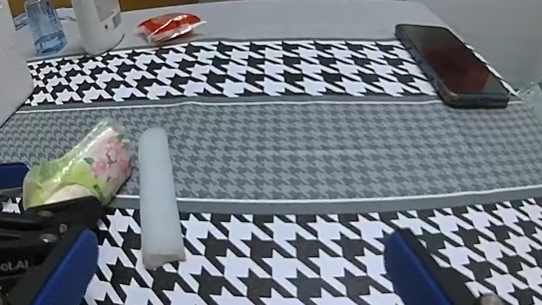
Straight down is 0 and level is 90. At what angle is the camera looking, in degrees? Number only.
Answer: 48
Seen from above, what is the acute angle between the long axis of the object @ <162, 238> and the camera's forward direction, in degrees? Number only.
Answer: 15
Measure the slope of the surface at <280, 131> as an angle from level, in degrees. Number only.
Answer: 0
